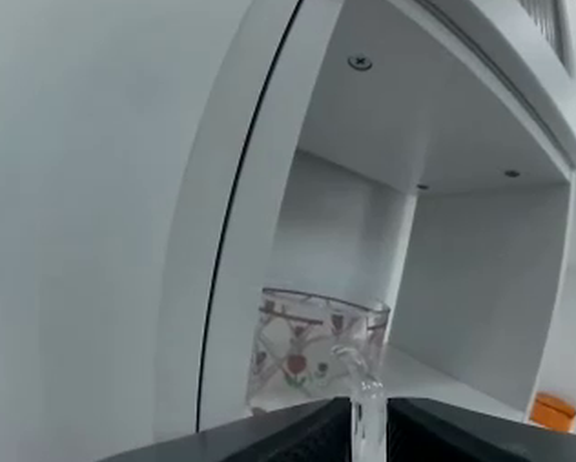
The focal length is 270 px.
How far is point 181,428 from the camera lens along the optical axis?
0.084 metres

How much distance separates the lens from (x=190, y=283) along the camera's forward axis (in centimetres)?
8.7

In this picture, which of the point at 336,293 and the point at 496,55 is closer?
the point at 496,55

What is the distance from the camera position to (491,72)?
132 mm

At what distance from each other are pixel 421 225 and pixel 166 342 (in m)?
0.366

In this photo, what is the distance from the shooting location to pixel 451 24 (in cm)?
11.7

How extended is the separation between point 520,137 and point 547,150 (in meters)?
0.033

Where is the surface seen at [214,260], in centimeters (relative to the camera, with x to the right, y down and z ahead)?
(-2.4, 0.9, 9.0)

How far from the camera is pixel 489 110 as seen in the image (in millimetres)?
151

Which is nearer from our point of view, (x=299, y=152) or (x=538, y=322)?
(x=538, y=322)

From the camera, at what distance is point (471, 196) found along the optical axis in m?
0.293

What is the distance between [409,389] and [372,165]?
0.255 m

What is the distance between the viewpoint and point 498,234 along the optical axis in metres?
0.246

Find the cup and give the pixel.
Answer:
(318, 349)

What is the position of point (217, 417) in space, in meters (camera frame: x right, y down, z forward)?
(-0.028, 0.065, 0.089)

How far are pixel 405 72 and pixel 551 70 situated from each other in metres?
0.118

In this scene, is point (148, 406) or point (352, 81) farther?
point (352, 81)

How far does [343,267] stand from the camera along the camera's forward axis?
375 mm
